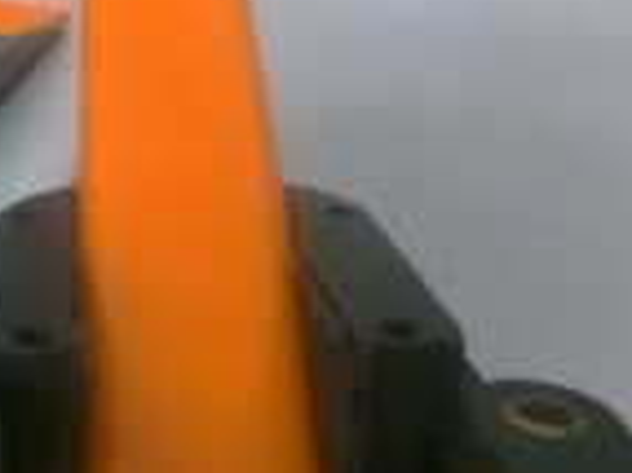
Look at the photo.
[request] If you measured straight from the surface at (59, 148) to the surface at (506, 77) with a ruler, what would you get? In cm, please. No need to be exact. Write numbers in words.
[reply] ten centimetres
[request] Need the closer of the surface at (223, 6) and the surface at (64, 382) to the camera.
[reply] the surface at (64, 382)
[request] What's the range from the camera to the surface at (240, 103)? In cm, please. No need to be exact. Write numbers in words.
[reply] nine centimetres
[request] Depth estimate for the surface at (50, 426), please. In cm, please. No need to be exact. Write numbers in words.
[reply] seven centimetres
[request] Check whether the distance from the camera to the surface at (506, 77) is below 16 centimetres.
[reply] no
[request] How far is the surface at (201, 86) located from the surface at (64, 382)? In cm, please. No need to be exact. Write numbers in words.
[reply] three centimetres
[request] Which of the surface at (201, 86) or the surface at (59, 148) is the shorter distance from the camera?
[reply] the surface at (201, 86)
